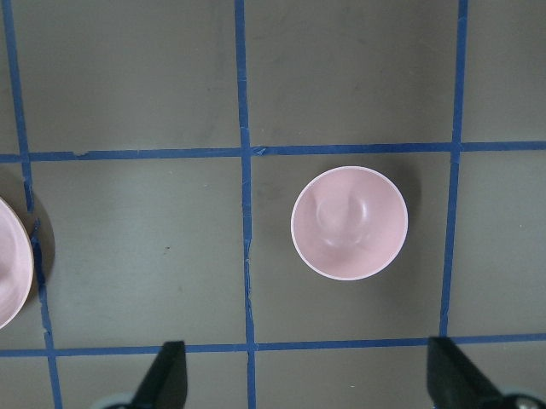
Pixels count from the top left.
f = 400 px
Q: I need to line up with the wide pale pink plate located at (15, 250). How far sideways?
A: Left 30.7 cm
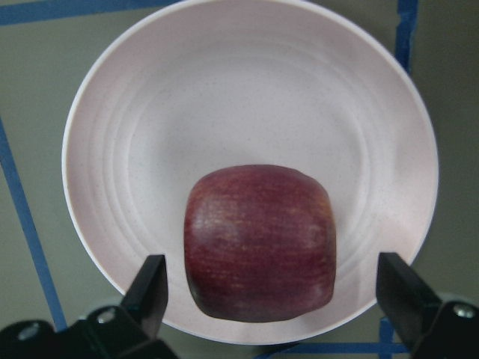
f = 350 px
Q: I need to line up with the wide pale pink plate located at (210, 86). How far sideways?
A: Left 3.1 cm
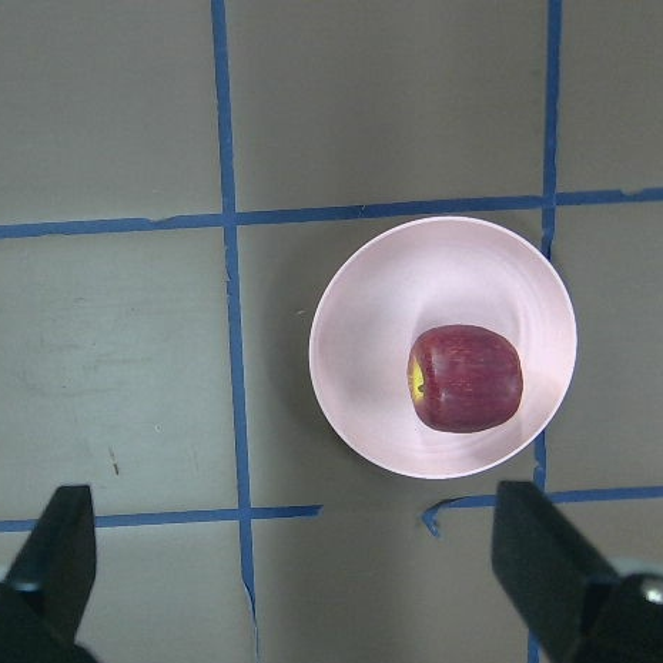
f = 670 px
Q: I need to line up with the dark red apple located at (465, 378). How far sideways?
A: Right 12.9 cm
